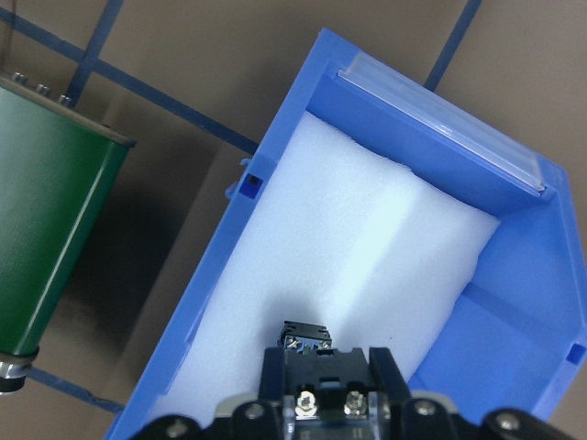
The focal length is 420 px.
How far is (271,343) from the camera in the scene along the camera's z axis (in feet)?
1.101

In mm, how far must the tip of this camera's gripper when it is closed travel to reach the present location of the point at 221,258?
77

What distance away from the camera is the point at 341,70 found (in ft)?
0.878

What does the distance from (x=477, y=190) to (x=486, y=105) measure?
0.251 ft

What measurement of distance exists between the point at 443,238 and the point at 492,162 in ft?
0.238

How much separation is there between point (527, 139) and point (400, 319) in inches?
7.15

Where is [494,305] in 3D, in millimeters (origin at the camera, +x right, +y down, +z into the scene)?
(141, 64, 306)

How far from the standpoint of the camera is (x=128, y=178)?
0.321 meters

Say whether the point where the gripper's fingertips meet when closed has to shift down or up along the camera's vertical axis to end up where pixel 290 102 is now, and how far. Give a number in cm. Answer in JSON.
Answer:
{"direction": "up", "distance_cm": 12.2}

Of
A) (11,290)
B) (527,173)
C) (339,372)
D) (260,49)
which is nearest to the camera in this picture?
(339,372)

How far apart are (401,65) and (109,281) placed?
283mm

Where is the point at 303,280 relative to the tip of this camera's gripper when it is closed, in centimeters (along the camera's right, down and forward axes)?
(-0.8, -1.1, 17.2)

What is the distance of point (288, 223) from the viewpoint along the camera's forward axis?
324 millimetres

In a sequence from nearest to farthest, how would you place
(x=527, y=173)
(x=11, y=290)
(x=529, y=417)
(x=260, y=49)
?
(x=529, y=417) < (x=11, y=290) < (x=527, y=173) < (x=260, y=49)

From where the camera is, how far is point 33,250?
0.257 m

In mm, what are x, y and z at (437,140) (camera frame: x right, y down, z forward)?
(93, -52, 287)

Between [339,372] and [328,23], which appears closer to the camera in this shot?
[339,372]

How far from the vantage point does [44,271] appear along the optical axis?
0.261m

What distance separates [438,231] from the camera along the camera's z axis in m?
0.334

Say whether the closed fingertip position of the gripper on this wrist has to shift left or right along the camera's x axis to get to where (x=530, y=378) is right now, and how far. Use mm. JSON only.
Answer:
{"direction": "right", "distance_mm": 128}

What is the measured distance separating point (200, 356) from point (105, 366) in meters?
0.078

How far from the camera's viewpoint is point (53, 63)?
306 millimetres

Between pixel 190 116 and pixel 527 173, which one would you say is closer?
pixel 527 173

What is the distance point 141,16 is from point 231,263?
192 mm

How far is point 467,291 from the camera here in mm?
338

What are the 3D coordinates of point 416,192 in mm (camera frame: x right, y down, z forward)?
(91, -19, 328)
